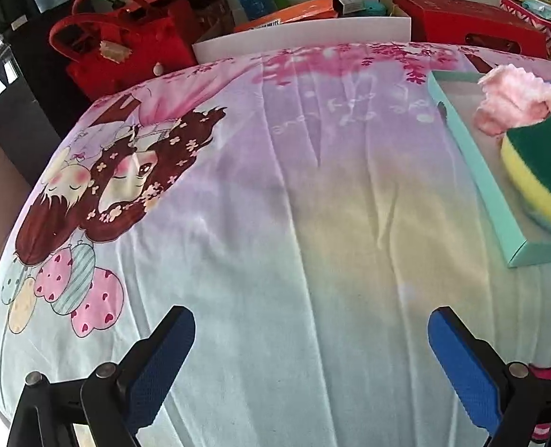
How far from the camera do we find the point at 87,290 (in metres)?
0.211

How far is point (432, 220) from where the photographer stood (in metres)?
0.178

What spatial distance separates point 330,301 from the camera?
0.535ft

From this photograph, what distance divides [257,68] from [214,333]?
366mm

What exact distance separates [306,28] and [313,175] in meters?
0.360

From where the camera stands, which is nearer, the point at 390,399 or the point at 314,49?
the point at 390,399

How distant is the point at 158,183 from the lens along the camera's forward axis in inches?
10.47

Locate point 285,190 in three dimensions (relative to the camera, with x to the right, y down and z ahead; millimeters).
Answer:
(8, -25, 222)

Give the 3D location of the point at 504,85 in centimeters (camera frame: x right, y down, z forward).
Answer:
(20.4, -13.0, 18.2)

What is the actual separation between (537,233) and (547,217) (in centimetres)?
2.7

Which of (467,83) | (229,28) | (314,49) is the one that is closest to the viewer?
(467,83)

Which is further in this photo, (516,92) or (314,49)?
(314,49)

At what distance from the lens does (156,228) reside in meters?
0.230

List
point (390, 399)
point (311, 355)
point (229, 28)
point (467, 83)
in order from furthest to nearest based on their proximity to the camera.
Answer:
point (229, 28) → point (467, 83) → point (311, 355) → point (390, 399)

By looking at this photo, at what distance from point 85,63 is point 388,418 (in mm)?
709

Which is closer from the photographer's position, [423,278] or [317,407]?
[317,407]

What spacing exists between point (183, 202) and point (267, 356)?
0.484 ft

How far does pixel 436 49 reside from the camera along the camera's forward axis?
1.147 feet

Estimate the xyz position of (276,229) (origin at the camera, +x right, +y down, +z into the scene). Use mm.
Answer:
(1, 4, 202)

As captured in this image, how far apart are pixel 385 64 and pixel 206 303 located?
0.361 meters

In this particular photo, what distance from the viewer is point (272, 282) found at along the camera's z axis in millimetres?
179

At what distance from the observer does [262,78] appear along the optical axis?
0.360 meters

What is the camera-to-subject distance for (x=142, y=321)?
185 millimetres
